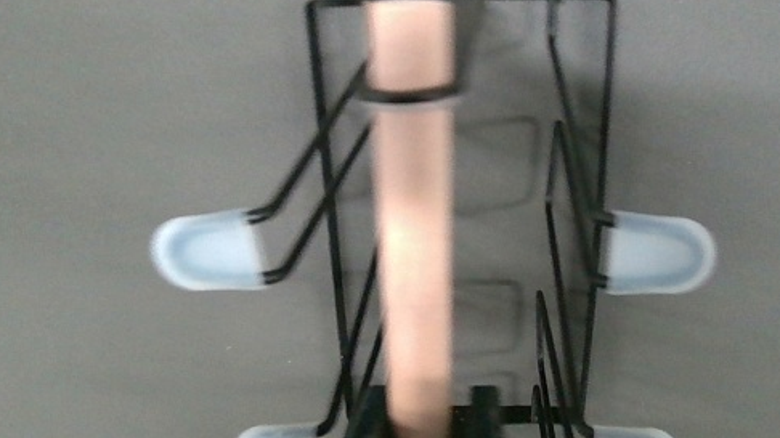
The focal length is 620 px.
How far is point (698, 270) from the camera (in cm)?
17.6
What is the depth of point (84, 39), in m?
0.28
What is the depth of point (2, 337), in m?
0.35
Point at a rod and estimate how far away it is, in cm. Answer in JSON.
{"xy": [411, 225], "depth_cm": 12.8}
